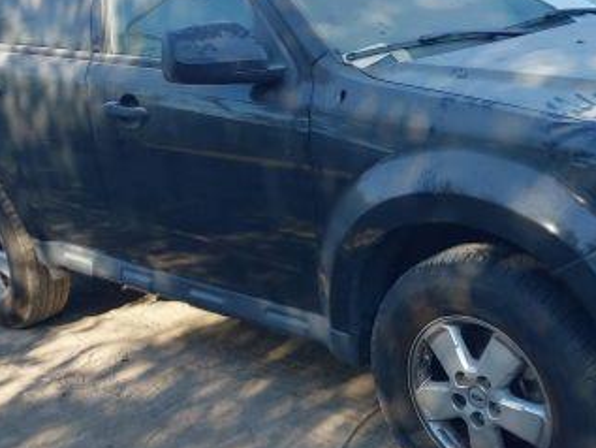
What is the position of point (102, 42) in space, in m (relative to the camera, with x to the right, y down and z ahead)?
(-0.75, -0.70, 4.18)

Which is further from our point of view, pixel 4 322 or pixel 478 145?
pixel 4 322

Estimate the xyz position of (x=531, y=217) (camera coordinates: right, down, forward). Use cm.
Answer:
(60, -2, 270)

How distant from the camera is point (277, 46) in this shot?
136 inches

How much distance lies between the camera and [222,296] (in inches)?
156

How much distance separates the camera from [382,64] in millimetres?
3298

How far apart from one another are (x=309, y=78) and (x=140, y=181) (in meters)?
1.00

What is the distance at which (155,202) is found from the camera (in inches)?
159

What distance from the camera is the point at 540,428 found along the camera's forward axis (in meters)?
2.90

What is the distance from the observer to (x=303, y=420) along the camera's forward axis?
395cm

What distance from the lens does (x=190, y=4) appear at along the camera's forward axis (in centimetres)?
384

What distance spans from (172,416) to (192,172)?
1.03 metres

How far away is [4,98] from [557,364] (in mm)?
2894

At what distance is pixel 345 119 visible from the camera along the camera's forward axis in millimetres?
3207

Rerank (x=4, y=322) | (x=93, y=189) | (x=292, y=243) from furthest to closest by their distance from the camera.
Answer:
(x=4, y=322) > (x=93, y=189) > (x=292, y=243)

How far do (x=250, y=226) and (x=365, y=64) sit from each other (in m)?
0.73

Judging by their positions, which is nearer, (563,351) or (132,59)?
(563,351)

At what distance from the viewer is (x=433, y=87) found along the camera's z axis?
3.06 meters

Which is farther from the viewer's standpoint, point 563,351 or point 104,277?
point 104,277

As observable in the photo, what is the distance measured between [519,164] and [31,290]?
304 centimetres

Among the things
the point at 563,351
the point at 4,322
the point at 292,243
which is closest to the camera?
the point at 563,351

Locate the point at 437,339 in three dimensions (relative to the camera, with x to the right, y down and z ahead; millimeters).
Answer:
(411, 342, 3097)

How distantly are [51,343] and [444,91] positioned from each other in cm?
286
